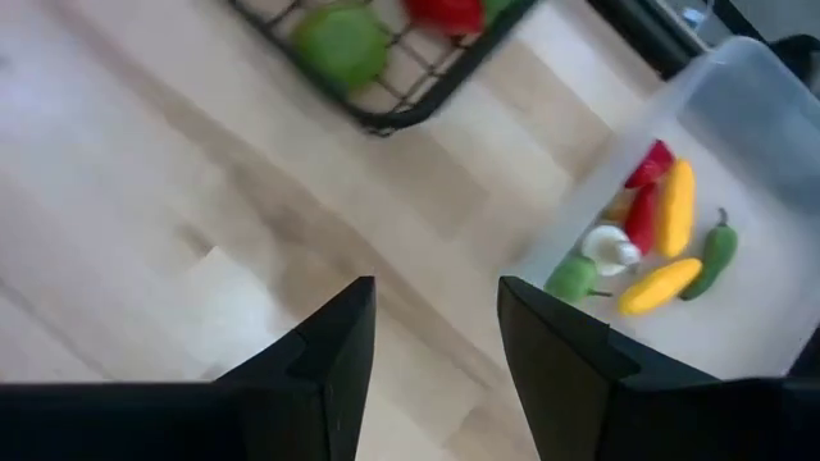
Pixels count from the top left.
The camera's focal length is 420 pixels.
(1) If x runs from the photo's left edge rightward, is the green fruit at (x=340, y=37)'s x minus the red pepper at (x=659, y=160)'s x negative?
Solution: yes
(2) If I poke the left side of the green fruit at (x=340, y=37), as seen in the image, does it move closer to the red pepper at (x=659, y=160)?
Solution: yes
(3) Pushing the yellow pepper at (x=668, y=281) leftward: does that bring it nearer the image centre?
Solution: yes
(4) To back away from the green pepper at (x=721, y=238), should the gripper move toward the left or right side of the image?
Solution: left
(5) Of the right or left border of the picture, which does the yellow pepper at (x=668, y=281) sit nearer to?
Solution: right
